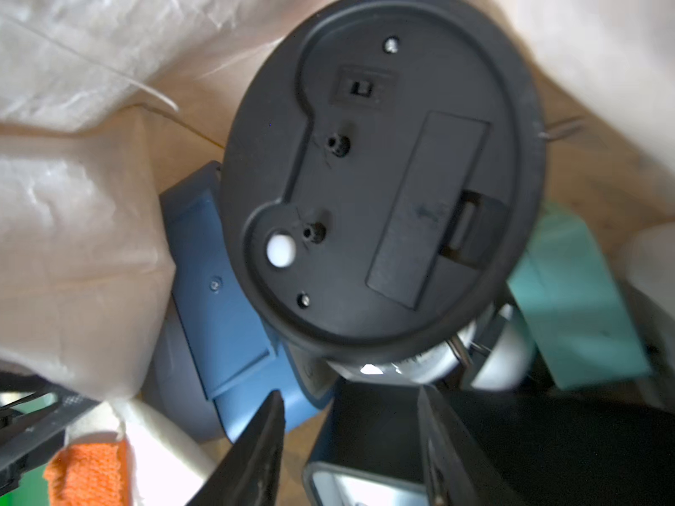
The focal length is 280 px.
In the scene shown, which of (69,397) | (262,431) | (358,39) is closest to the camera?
(262,431)

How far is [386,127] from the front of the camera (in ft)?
0.32

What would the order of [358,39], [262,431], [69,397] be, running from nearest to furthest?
1. [262,431]
2. [358,39]
3. [69,397]

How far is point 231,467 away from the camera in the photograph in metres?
0.07

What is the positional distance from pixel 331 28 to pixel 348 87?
24 mm

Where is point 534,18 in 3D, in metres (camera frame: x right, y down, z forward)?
(0.060, -0.066, 0.084)

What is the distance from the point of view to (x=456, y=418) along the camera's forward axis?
80 mm

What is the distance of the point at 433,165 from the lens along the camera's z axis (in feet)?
0.29

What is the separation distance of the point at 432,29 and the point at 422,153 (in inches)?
1.54

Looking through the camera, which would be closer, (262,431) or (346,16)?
(262,431)

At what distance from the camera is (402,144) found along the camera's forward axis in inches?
3.70

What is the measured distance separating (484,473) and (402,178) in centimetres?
7.6

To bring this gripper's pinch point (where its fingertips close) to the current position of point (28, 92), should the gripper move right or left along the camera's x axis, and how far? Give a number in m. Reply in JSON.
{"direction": "left", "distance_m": 0.091}

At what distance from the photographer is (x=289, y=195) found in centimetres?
10.9

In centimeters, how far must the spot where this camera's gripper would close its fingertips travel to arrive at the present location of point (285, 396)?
5.1

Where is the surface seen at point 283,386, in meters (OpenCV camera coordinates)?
(-0.025, 0.059, 0.136)

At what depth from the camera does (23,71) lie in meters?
0.08

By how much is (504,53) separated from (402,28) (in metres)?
0.04

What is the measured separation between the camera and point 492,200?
0.08 metres

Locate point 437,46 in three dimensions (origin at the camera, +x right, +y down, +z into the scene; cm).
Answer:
(3.3, -6.3, 9.1)

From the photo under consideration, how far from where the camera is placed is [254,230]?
11.4 cm

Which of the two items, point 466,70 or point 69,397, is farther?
point 69,397

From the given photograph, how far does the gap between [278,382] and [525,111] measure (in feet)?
0.45

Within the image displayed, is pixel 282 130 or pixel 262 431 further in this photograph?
pixel 282 130

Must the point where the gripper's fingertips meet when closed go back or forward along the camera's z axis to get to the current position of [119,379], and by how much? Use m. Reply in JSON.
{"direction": "forward", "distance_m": 0.039}

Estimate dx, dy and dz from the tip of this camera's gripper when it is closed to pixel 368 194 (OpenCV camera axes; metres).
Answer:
(0.008, -0.068, 0.002)
